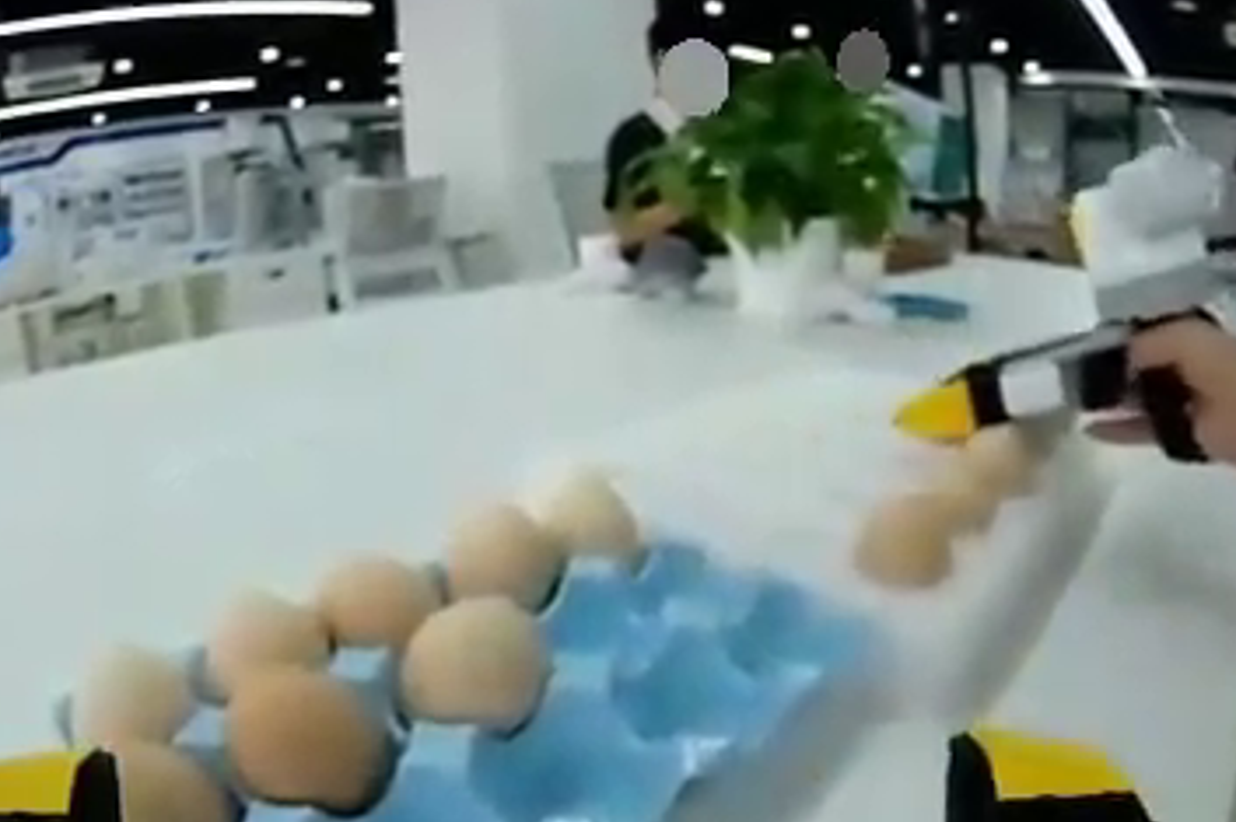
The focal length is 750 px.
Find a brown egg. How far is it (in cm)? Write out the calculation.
Pixel: (502, 554)
Edges: (451, 545), (561, 566)
Size in pixels = sqrt((561 - 451)**2 + (566 - 545)**2) = 112 px
Physical size ~ 4.1 cm
Distance from the camera = focal length * physical size / size in pixels = 750 * 4.1 / 112 = 27.5 cm
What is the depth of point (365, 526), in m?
0.41
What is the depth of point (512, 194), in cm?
356.9
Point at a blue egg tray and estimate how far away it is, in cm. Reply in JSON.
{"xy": [688, 652], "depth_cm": 21.9}
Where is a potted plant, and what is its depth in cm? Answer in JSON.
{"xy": [789, 169], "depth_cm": 79.5}
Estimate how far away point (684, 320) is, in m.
0.95
